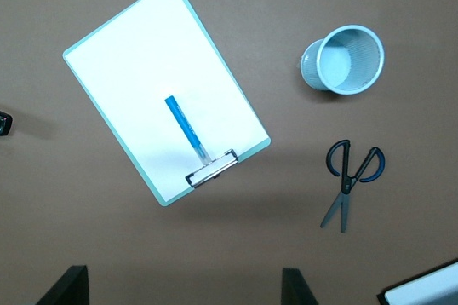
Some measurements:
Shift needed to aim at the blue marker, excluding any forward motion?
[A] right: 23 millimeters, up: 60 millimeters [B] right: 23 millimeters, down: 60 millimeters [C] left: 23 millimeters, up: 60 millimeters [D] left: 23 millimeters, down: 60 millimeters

[C] left: 23 millimeters, up: 60 millimeters

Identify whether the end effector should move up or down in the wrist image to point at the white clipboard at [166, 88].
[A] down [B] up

[B] up

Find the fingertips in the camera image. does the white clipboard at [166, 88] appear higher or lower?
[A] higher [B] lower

[A] higher

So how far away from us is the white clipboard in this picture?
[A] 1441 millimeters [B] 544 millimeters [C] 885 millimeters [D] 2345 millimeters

[B] 544 millimeters

